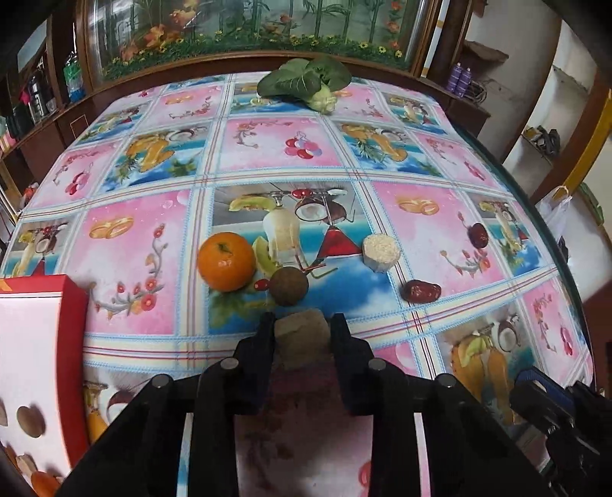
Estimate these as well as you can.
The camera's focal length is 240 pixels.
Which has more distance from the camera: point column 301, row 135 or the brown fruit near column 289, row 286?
Point column 301, row 135 is further away.

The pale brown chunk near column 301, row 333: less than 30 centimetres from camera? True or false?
True.

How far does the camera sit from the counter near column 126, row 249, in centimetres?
I'd say 14.5 centimetres.

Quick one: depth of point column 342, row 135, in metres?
Approximately 0.266 metres.

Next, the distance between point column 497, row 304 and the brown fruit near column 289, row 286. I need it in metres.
roughly 0.186 metres

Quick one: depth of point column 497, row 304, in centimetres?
Approximately 15.7 centimetres.

